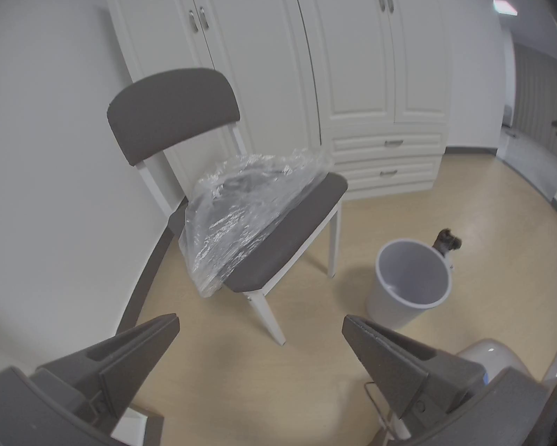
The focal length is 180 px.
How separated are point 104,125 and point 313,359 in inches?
53.26

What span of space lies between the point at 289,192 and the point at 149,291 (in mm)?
924

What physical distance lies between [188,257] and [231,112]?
486mm

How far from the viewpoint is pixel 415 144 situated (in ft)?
2.713

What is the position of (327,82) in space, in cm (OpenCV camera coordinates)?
(22.3, -60.4, 66.1)

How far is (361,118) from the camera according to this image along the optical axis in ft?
2.501

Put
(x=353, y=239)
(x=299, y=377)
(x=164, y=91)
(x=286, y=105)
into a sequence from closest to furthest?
(x=164, y=91) → (x=299, y=377) → (x=286, y=105) → (x=353, y=239)

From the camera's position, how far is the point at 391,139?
81.8 centimetres

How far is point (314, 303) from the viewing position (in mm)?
645

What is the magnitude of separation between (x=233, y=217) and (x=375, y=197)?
102.6cm

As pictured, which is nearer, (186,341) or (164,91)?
(164,91)

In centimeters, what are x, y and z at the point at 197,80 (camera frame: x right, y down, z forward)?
(-22.2, -41.2, 40.8)

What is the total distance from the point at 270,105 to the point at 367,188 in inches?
27.96

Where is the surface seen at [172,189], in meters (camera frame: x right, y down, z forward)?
(-0.765, -0.253, 1.168)

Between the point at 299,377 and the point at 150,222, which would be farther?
the point at 150,222

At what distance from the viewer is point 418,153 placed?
2.819 ft

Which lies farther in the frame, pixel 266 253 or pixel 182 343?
pixel 182 343

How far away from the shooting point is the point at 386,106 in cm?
72.1

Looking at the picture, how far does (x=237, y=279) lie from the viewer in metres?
0.265

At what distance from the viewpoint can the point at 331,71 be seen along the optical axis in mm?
630

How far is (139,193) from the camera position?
842 mm

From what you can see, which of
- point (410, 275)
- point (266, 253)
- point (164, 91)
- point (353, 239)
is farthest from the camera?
point (353, 239)

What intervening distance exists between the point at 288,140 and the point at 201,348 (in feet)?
3.181
